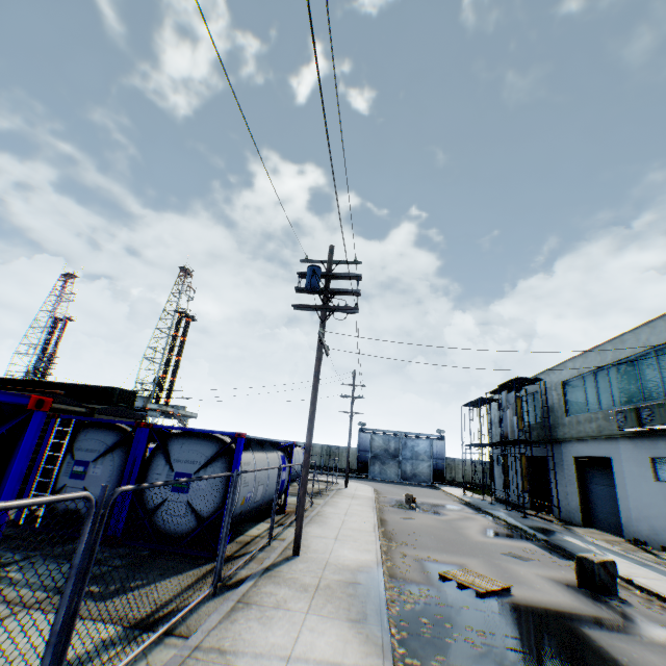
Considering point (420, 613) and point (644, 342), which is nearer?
point (420, 613)

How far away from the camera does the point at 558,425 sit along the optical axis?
2281 cm

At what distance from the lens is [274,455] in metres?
13.2

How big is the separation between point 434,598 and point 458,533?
346 inches

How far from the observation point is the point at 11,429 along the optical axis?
2.98m

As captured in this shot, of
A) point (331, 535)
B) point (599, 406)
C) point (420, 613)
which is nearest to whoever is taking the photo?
point (420, 613)

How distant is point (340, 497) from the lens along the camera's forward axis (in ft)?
69.6

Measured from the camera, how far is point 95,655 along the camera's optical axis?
171 inches

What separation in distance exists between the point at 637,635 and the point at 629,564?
687 centimetres

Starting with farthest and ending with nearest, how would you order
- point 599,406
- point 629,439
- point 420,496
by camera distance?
point 420,496, point 599,406, point 629,439

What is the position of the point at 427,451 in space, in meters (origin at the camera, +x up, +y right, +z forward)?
(-15.76, 12.57, 44.44)

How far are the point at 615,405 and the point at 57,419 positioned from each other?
81.1ft

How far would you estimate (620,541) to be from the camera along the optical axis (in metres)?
16.3

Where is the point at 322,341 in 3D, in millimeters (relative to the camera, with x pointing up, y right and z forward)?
(-287, -354, 10789)

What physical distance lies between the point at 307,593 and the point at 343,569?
190cm

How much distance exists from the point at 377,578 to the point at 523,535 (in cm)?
1242

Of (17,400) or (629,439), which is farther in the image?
(629,439)

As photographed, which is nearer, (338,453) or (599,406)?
(599,406)

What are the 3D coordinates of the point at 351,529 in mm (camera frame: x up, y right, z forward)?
(-7621, 708, 12938)

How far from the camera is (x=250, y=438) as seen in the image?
36.1 feet

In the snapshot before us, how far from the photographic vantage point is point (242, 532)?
35.7 ft

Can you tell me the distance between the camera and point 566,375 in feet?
72.7

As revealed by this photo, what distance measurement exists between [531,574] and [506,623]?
4.50 metres
